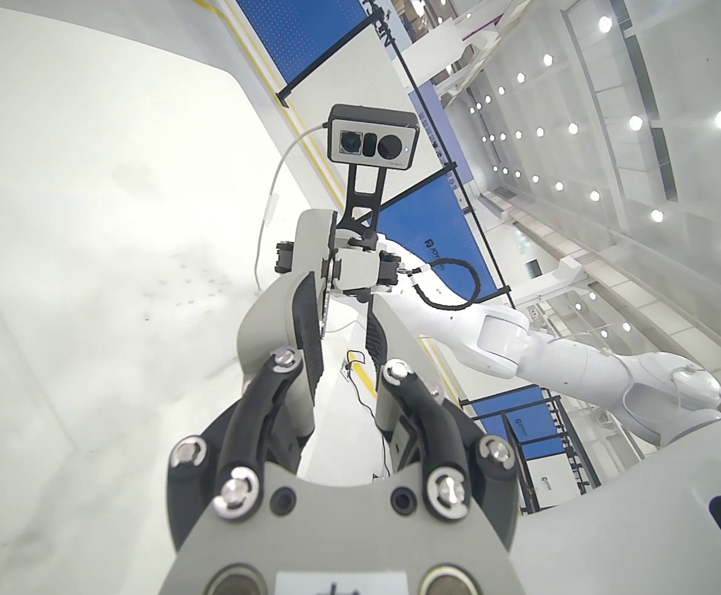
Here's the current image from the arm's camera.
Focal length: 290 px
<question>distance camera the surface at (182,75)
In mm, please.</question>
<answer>Approx. 420 millimetres</answer>
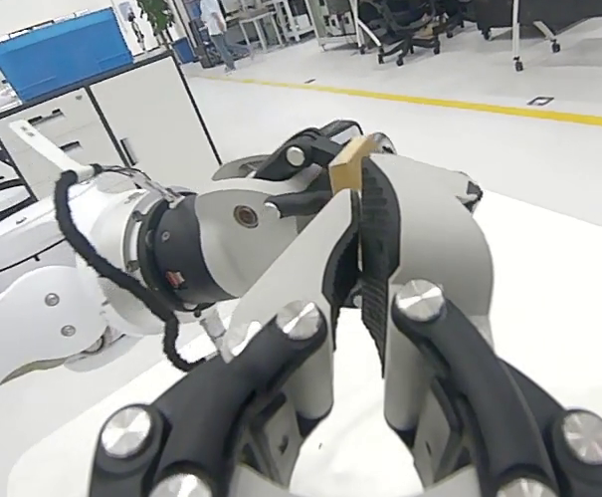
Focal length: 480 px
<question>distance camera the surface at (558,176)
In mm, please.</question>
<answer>Approx. 1866 millimetres</answer>
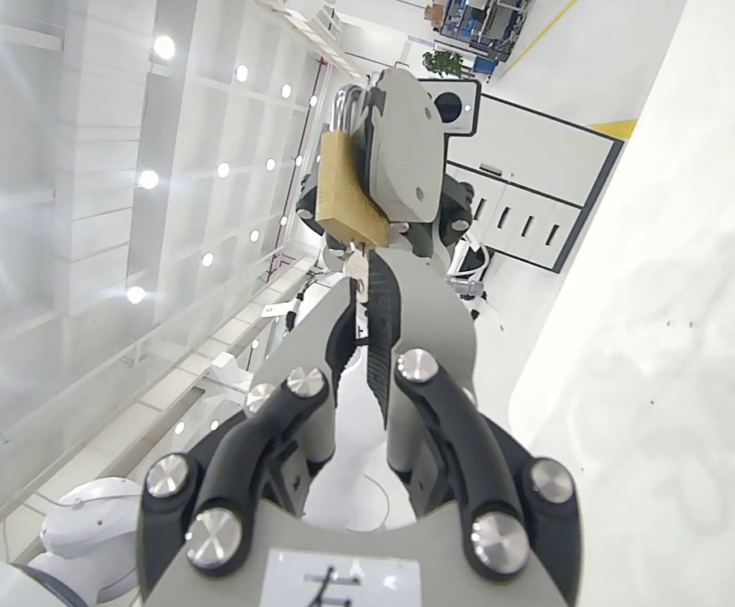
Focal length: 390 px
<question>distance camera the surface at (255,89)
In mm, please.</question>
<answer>Approx. 5862 millimetres</answer>
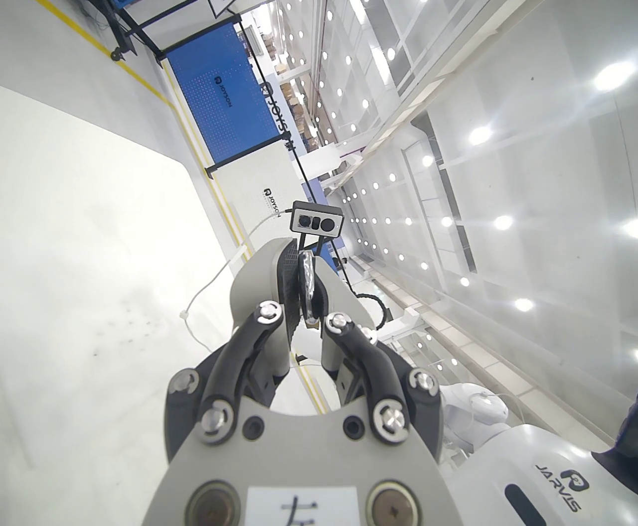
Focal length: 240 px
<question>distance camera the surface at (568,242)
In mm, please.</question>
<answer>Approx. 3161 millimetres</answer>
